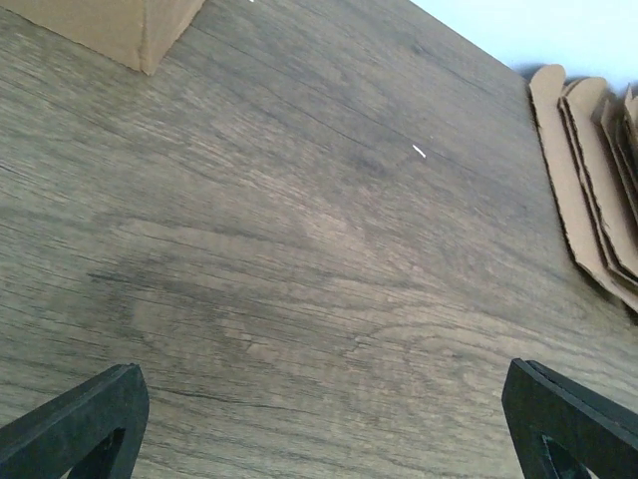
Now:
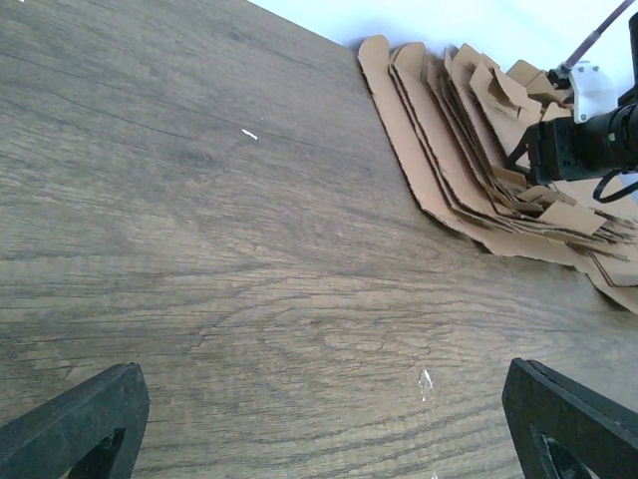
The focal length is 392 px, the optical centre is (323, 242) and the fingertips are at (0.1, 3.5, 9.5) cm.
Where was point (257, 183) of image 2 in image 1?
[420, 201]
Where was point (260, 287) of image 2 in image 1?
[412, 308]
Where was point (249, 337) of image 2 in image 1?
[396, 355]
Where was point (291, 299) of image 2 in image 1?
[437, 327]
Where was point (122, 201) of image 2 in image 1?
[306, 196]
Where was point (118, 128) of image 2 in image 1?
[310, 126]
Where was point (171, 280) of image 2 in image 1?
[337, 282]
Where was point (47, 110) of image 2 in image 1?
[258, 101]
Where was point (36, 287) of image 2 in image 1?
[233, 262]
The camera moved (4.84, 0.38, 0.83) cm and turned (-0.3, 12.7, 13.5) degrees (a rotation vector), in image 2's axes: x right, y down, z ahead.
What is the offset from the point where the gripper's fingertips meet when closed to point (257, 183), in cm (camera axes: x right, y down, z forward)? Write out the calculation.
Match in image 1: (420, 201)
Lens distortion: small
Without the rotation = (420, 201) rotated by (0.3, -12.7, -13.5) degrees = (320, 189)
Disparity in x = 320 - 257 = 63 px
Pixels from centre = 320 - 323 = -3 px
Depth = (focal length * move right - pixels from centre * move ahead) / disparity = (392 * 4.84 - (-3) * 0.83) / 63 = (1897.28 - (-2.49)) / 63 = 1899.77 / 63 = 30.2 cm
Right of the camera = (x - centre x) * depth / focal length = (257 - 323) * 30.2 / 392 = -5.1 cm
Down from the camera = (y - centre y) * depth / focal length = (183 - 242) * 30.2 / 392 = -4.5 cm
From the fingertips = (right, down, depth) - fingertips = (-5.1, -4.5, 30.2) - (0.1, 3.5, 9.5) = (-5.2, -8.0, 20.7) cm
Would the fingertips close on that exact spot? no
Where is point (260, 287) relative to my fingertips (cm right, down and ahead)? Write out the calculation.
Match in image 1: (412, 308)
Lens distortion: small
Without the rotation = (412, 308) rotated by (0.3, -12.7, -13.5) degrees = (337, 292)
Disparity in x = 337 - 260 = 77 px
Pixels from centre = 337 - 323 = 14 px
Depth = (focal length * move right - pixels from centre * move ahead) / disparity = (392 * 4.84 - 14 * 0.83) / 77 = (1897.28 - 11.62) / 77 = 1885.66 / 77 = 24.5 cm
Right of the camera = (x - centre x) * depth / focal length = (260 - 323) * 24.5 / 392 = -3.9 cm
Down from the camera = (y - centre y) * depth / focal length = (287 - 242) * 24.5 / 392 = 2.8 cm
From the fingertips = (right, down, depth) - fingertips = (-3.9, 2.8, 24.5) - (0.1, 3.5, 9.5) = (-4.0, -0.7, 15.0) cm
Would the fingertips close on that exact spot? no
